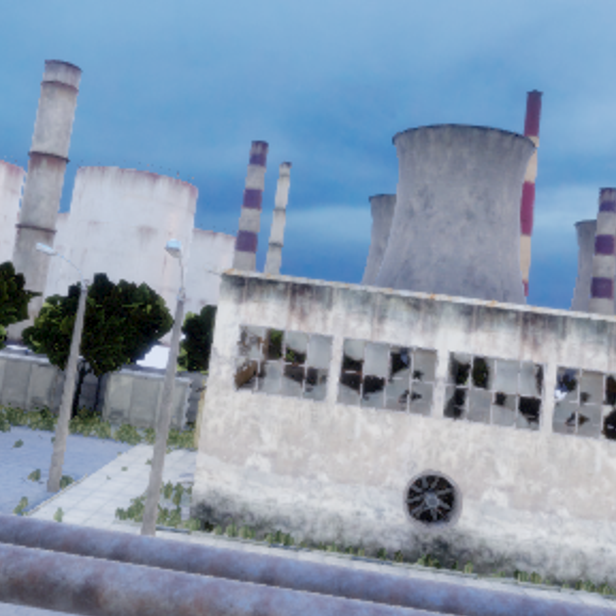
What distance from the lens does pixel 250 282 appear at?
2718 cm

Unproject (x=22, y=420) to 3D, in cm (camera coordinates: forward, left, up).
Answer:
(4213, 1779, -682)

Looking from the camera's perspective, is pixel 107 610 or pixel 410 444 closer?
pixel 107 610

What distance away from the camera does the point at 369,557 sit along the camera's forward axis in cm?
2681

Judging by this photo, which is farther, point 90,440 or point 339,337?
point 90,440

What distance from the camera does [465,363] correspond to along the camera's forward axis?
5274 centimetres

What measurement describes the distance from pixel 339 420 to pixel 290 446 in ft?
7.02

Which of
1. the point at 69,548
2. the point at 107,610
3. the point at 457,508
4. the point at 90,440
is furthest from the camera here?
the point at 90,440

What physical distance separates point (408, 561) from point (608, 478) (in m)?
8.11

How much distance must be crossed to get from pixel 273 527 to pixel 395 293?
33.1ft

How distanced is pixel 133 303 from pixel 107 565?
45.1m

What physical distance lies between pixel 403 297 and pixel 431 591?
62.0ft

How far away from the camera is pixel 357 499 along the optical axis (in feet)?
88.5

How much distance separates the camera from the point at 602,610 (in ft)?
28.9

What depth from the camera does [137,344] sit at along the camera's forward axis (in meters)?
46.7

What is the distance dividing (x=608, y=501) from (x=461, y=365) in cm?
2647

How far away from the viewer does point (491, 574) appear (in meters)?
26.9

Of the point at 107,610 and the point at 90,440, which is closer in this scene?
the point at 107,610

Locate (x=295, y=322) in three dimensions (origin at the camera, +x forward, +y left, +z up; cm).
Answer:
(2713, 60, -48)

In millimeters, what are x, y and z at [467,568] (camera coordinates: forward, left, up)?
(26722, -5805, -9476)

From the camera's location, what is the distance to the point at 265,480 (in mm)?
27018

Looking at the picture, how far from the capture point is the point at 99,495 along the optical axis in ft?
97.0

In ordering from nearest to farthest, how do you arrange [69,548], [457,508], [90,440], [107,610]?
[107,610] → [69,548] → [457,508] → [90,440]
